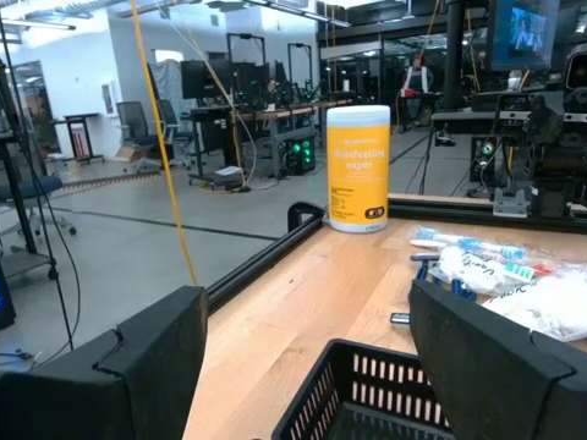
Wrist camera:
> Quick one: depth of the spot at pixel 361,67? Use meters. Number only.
5.552
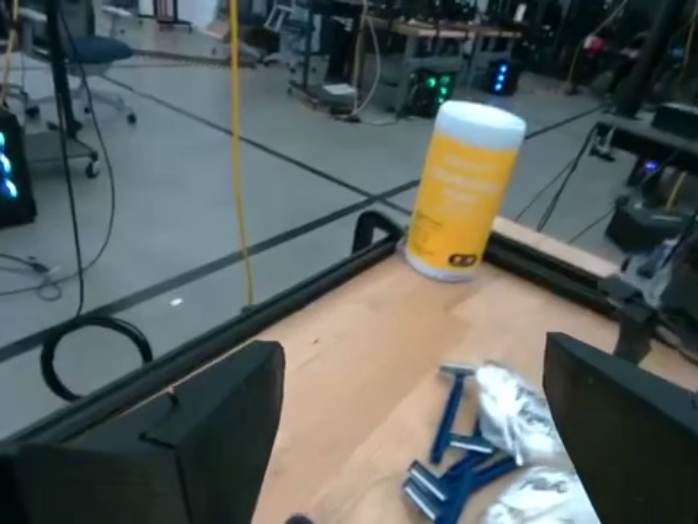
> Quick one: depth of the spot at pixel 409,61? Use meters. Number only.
4.536
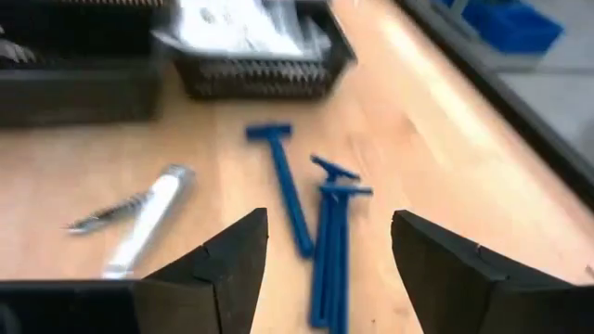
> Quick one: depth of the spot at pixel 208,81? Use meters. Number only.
0.249
